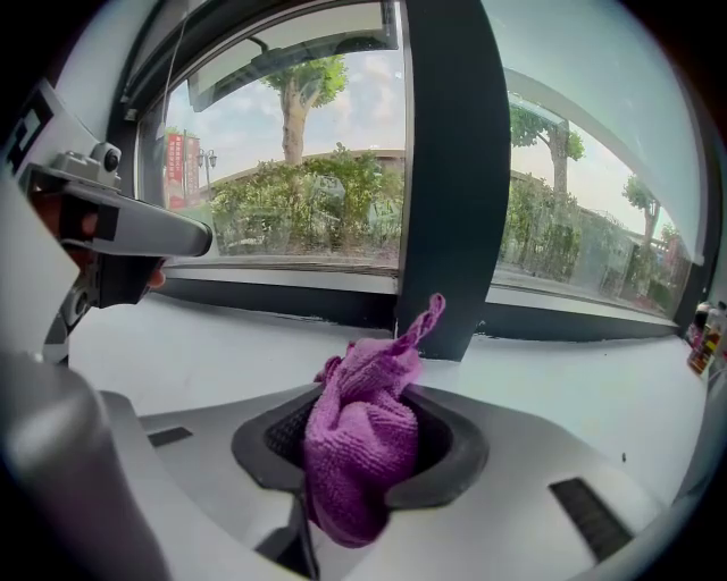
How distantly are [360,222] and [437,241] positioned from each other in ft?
0.534

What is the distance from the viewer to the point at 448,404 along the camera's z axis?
0.217 ft

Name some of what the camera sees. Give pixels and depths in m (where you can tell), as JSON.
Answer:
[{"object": "dark vertical post", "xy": [449, 171], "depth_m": 0.097}, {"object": "cloth", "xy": [364, 444]}]

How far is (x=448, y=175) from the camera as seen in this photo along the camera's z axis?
9.9 cm

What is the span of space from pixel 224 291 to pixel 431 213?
30.8cm

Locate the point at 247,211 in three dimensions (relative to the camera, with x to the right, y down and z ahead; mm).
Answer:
(-221, -163, 270)

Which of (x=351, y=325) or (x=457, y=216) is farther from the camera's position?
(x=351, y=325)

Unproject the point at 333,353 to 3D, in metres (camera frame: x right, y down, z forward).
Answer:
(-0.032, 0.061, 0.179)

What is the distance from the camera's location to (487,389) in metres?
0.131

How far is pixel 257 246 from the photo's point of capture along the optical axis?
11.66 inches

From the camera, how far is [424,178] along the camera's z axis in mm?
103

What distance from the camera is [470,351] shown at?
17.7 cm

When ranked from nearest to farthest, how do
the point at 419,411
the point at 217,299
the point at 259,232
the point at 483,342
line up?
the point at 419,411, the point at 483,342, the point at 217,299, the point at 259,232

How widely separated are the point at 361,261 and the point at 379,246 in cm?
3.8

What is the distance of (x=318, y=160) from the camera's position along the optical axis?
22.1cm

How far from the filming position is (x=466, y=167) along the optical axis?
9.3 centimetres

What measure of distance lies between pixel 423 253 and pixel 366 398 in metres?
0.107

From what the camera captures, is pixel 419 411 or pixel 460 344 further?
pixel 460 344
